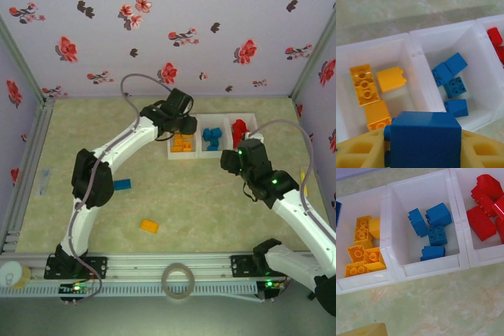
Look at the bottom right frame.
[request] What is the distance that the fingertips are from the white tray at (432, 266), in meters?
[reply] 0.201m
